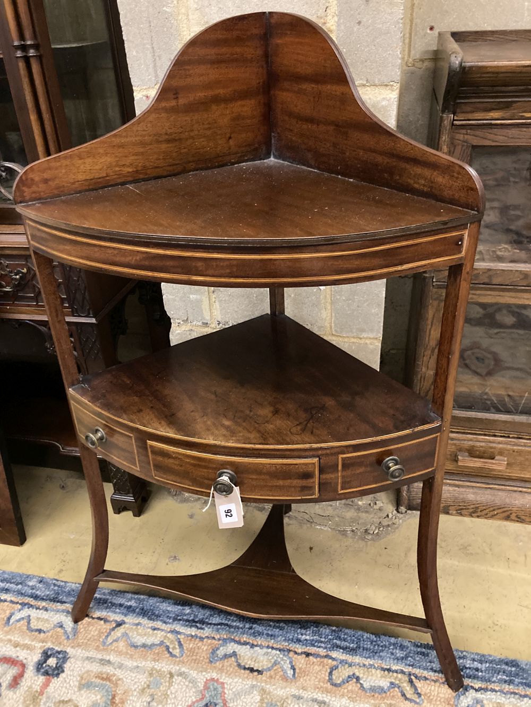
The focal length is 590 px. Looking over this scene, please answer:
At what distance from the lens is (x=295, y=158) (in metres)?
1.20

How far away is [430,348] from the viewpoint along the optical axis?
1517 mm

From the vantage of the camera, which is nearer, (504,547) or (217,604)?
(217,604)

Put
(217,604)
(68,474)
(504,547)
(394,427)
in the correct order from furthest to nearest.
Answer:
(68,474) > (504,547) > (217,604) > (394,427)

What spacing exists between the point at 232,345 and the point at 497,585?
2.92 ft

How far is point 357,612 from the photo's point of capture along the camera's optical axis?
1262 millimetres

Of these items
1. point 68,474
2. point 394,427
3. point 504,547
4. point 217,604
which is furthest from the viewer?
point 68,474

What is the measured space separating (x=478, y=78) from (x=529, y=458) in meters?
0.96

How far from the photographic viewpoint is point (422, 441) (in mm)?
1038

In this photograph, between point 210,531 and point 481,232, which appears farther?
point 210,531

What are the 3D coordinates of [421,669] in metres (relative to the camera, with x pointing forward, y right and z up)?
(1.27, 0.34, -0.68)

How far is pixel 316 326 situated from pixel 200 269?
2.36 ft

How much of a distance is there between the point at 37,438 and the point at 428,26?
157 centimetres

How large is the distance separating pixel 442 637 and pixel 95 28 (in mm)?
1615

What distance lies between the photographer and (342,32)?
1229mm

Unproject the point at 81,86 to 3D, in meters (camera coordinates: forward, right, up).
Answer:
(1.44, -0.45, 0.65)

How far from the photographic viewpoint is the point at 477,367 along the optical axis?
1.60 metres

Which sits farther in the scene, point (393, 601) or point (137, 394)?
point (393, 601)

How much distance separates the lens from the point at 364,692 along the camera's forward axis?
1.23 metres

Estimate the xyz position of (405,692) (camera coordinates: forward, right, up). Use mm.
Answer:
(1229, 289, -702)

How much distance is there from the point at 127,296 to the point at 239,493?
2.82 ft

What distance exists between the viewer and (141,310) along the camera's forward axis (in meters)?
2.09

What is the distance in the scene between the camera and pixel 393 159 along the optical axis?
98cm
